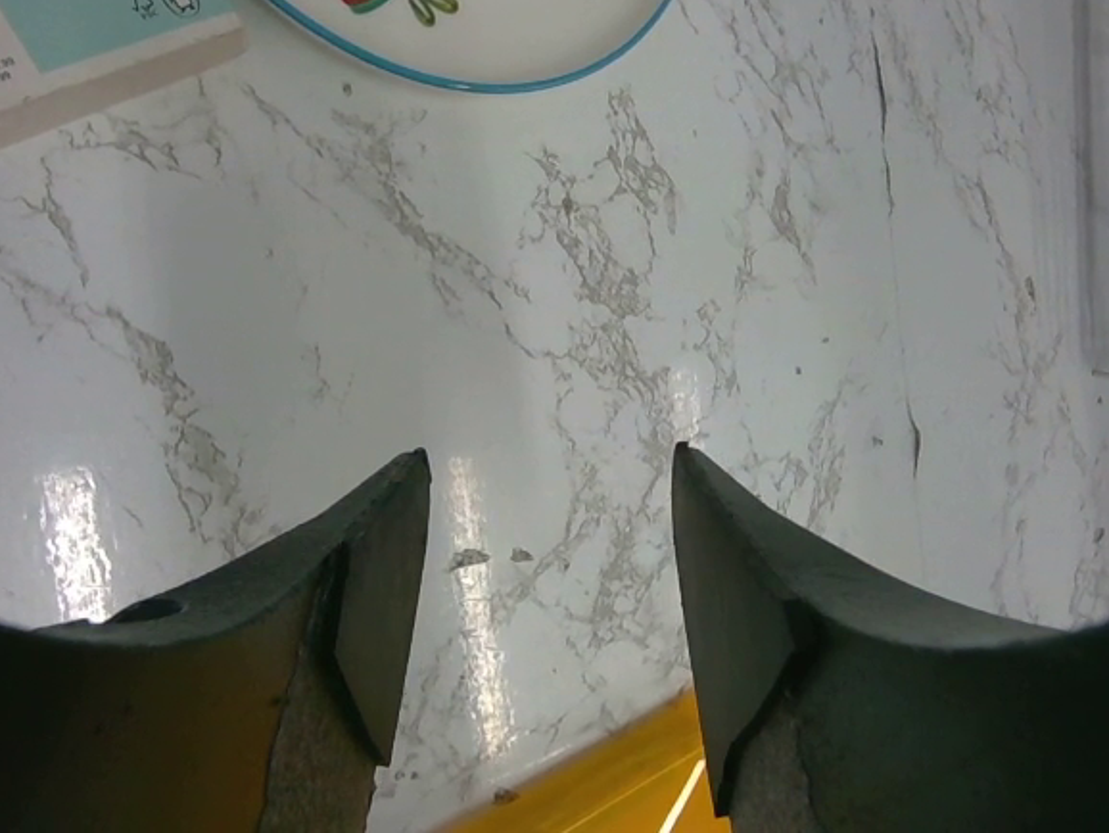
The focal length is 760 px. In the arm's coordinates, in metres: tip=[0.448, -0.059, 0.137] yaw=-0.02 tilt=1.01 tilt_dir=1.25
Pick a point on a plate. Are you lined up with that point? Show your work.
Plate: pixel (495, 2)
Spot straight below the gripper: (398, 450)
Gap right in the picture ≈ 0.032 m
Gap up in the picture ≈ 0.162 m
Picture right, in the arm's axes = (cos(yaw), sin(yaw)) = (cos(-0.02), sin(-0.02)) = (1.000, -0.020)
Picture up, in the arm's axes = (-sin(yaw), cos(yaw)) = (0.020, 1.000)
Move = gap right · picture right + gap up · picture up = 0.032 · (1.000, -0.020) + 0.162 · (0.020, 1.000) = (0.035, 0.161) m
Target = tip + move = (0.448, -0.059) + (0.035, 0.161) = (0.483, 0.102) m
Length of the move = √(0.035² + 0.161²) = 0.165 m
Lined up (within 0.02 m)? 0.165 ≥ 0.02, so no
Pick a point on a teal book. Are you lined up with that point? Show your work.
Teal book: pixel (66, 12)
Spot straight below the gripper: (398, 450)
Gap right in the picture ≈ -0.098 m
Gap up in the picture ≈ 0.119 m
Picture right, in the arm's axes = (cos(yaw), sin(yaw)) = (cos(-0.02), sin(-0.02)) = (1.000, -0.020)
Picture up, in the arm's axes = (-sin(yaw), cos(yaw)) = (0.020, 1.000)
Move = gap right · picture right + gap up · picture up = -0.098 · (1.000, -0.020) + 0.119 · (0.020, 1.000) = (-0.096, 0.121) m
Target = tip + move = (0.448, -0.059) + (-0.096, 0.121) = (0.352, 0.062) m
Length of the move = √((-0.096)² + 0.121²) = 0.154 m
Lined up (within 0.02 m)? 0.154 ≥ 0.02, so no
